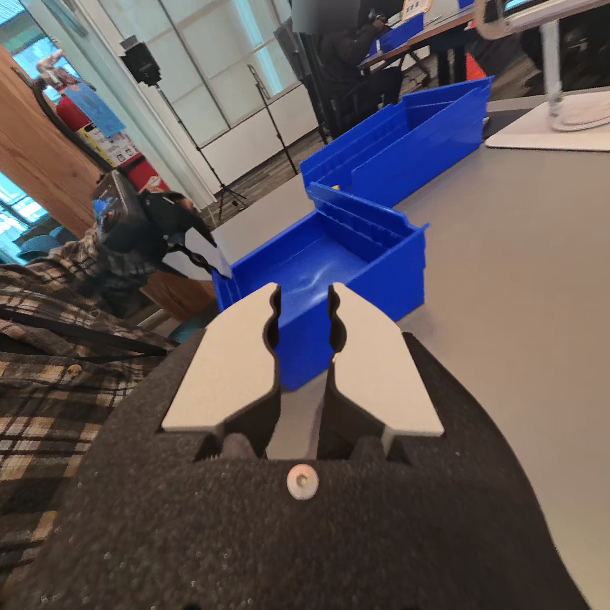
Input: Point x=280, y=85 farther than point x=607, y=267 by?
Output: Roughly 427.3 centimetres
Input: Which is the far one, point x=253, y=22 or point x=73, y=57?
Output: Point x=253, y=22
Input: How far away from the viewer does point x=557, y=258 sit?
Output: Roughly 26.4 centimetres
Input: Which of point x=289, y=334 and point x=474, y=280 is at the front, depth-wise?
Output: Point x=289, y=334
